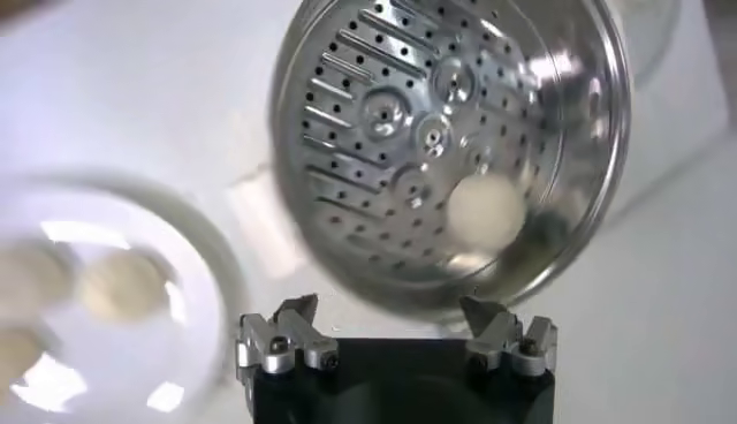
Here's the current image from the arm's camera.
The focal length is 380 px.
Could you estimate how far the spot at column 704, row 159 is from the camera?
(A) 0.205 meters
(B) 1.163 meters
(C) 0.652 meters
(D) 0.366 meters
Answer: C
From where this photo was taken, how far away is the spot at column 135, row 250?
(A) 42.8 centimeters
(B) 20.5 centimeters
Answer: A
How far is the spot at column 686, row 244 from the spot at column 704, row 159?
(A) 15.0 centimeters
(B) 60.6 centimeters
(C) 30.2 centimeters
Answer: A
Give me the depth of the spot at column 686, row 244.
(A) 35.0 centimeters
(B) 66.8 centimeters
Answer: B
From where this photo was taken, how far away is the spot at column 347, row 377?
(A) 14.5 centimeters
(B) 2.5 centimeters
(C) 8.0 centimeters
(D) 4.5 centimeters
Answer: A
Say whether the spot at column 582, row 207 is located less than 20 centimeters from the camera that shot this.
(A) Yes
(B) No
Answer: B
